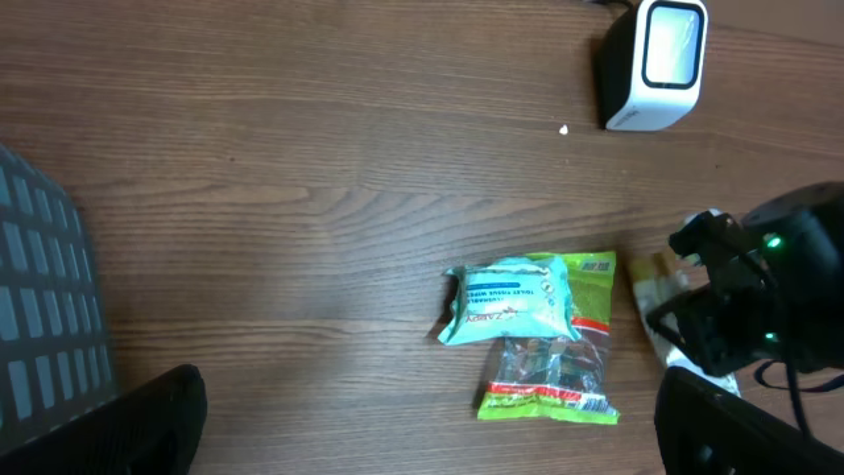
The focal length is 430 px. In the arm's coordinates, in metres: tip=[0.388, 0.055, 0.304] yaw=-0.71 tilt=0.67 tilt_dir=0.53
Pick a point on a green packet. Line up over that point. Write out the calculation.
Green packet: pixel (546, 384)
Spot straight below the gripper: (337, 331)
Offset right in the image ≈ 0.196 m
Offset up in the image ≈ -0.048 m
Image right, in the arm's axes = (cos(yaw), sin(yaw)) = (cos(-0.71), sin(-0.71)) = (0.758, -0.652)
Image up, in the arm's axes = (-sin(yaw), cos(yaw)) = (0.652, 0.758)
Move = offset right × image right + offset up × image up = 0.196 × (0.758, -0.652) + (-0.048) × (0.652, 0.758) = (0.117, -0.164) m
New position = tip + move = (0.388, 0.055) + (0.117, -0.164) = (0.505, -0.109) m
Distance to move = √(0.117² + (-0.164)²) = 0.201 m
Already lined up (within 0.02 m)? 0.201 ≥ 0.02, so no
